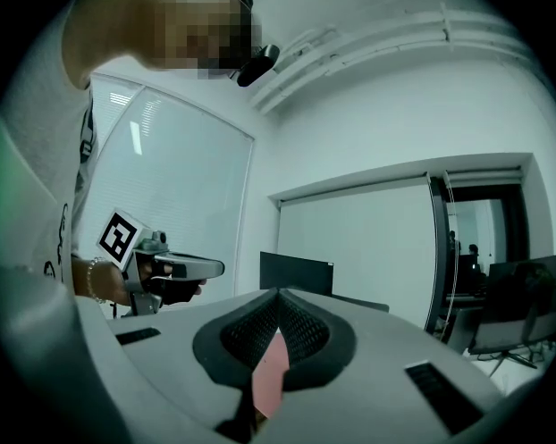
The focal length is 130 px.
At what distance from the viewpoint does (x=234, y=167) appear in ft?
4.101

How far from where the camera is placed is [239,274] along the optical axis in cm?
119.3

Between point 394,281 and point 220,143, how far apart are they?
1.803 metres

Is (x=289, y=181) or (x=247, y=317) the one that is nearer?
(x=247, y=317)

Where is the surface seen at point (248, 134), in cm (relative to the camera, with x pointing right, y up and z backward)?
(-32.8, 99.2, -134.8)

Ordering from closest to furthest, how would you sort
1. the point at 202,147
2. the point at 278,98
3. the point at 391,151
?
the point at 391,151 < the point at 202,147 < the point at 278,98

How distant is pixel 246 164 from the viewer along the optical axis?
1.346 m

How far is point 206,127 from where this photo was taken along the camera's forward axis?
1038 mm

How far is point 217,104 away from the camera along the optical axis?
1088 mm

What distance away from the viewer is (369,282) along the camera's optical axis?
773 millimetres

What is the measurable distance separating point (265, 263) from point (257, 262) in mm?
321

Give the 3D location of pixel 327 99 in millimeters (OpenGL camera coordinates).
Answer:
(548, 1343, -1126)

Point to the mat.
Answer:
[273, 376]

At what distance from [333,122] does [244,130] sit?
0.939 metres

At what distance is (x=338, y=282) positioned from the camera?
92.7 centimetres

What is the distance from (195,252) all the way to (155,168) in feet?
2.356

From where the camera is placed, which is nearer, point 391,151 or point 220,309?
point 220,309

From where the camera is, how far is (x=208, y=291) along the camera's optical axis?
0.985 meters
